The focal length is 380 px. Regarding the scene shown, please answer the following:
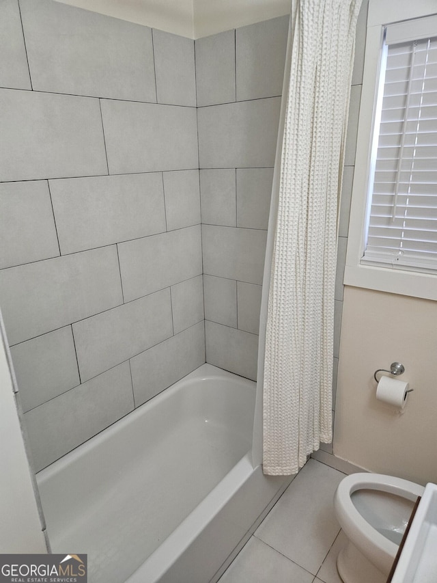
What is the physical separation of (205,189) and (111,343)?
926 millimetres

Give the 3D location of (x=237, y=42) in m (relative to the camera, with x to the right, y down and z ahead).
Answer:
(0.09, -1.10, 1.70)

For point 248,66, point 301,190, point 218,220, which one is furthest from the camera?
point 218,220

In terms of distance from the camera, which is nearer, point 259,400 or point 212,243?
point 259,400

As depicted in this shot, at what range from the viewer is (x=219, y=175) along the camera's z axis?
195 cm

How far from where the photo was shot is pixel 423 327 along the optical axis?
5.07ft

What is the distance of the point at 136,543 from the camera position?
1.58 m

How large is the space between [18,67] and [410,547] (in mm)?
1729

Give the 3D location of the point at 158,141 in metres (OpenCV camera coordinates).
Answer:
(-0.28, -0.69, 1.76)

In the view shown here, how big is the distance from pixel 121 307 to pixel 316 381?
951mm

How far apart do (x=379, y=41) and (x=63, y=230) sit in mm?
1341

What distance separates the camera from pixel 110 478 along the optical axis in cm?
182

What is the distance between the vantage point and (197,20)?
5.85 ft

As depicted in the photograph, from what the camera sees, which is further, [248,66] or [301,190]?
[248,66]

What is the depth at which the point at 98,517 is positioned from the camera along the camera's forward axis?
168 centimetres

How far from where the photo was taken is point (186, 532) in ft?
4.36

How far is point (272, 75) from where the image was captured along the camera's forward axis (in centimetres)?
164

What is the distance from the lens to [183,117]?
1.86 meters

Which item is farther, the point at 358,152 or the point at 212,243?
the point at 212,243

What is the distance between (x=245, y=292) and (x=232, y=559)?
1.21 m

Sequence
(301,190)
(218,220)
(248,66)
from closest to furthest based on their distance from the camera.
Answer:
(301,190)
(248,66)
(218,220)

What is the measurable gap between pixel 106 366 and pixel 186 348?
0.56 meters

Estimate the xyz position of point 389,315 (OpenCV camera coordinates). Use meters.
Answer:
(0.72, 0.10, 1.62)
